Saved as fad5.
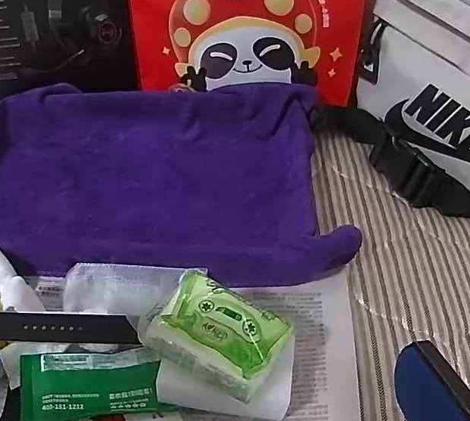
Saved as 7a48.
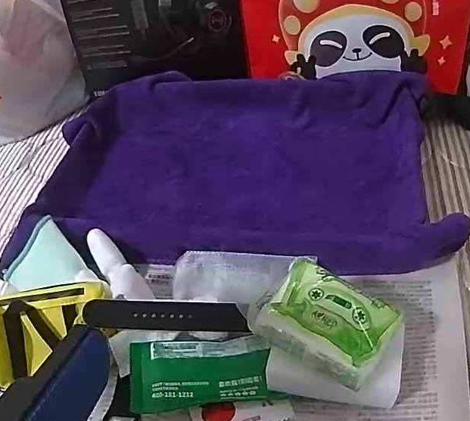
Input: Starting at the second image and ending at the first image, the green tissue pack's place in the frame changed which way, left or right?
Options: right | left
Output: left
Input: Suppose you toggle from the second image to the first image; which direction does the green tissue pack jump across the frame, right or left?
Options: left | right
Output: left
